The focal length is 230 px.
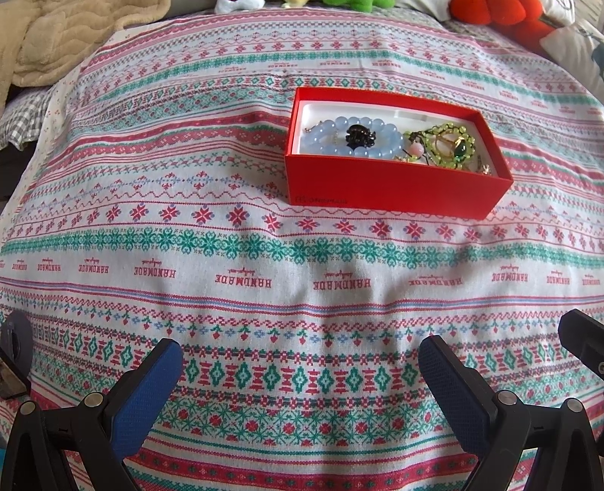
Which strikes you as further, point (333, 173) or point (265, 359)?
point (333, 173)

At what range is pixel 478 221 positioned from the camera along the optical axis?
0.213 meters

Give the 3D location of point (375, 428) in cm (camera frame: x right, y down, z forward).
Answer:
(4.4, 10.5, 13.9)

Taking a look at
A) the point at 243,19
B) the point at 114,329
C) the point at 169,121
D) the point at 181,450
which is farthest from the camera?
the point at 243,19

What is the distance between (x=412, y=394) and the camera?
0.484 feet

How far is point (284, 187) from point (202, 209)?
72 millimetres

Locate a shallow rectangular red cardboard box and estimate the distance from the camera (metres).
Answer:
(392,185), 0.190 metres

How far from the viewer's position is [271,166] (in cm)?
24.0

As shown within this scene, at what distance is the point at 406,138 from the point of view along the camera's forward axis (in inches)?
8.17

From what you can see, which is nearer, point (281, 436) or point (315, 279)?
point (281, 436)

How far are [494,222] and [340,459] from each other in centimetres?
23.2

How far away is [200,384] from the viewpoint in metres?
0.157

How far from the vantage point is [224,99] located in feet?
0.886

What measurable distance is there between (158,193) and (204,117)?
0.384 ft

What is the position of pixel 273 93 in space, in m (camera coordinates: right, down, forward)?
(-0.033, -0.183, 0.278)

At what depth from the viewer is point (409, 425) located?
13.7cm

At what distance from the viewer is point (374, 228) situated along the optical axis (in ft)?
0.697

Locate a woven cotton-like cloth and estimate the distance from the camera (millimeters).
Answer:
(226, 264), 196 millimeters

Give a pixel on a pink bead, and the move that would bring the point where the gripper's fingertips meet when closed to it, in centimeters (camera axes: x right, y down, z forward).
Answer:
[416, 147], offset (9.2, -12.0, 6.7)

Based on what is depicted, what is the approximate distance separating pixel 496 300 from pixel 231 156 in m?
0.253

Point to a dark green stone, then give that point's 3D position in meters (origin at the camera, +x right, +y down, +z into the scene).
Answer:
[460, 145], at (0.132, -0.091, 0.191)

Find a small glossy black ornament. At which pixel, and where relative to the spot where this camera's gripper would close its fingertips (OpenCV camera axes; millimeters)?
(359, 134), offset (43, -125, 62)
